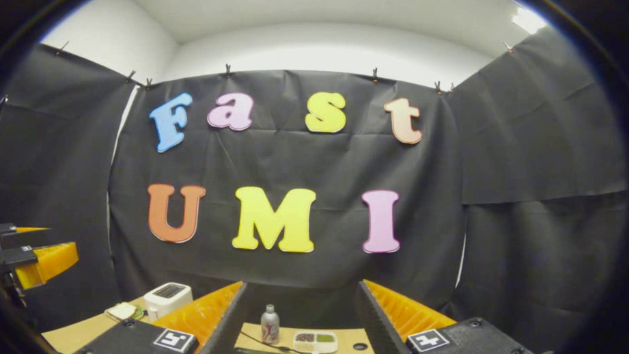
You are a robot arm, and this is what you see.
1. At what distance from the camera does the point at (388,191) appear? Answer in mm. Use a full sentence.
The camera is separated from the point at (388,191) by 952 millimeters.
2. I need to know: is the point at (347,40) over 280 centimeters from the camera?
no
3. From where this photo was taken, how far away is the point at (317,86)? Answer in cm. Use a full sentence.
Measured from the camera, the point at (317,86) is 115.8 centimeters away.
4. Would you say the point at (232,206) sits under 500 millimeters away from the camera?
no
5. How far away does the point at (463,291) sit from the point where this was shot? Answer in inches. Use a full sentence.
Measured from the camera, the point at (463,291) is 28.1 inches away.
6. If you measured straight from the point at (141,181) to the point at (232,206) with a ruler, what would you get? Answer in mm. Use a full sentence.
From the point at (141,181) to the point at (232,206) it is 550 millimeters.
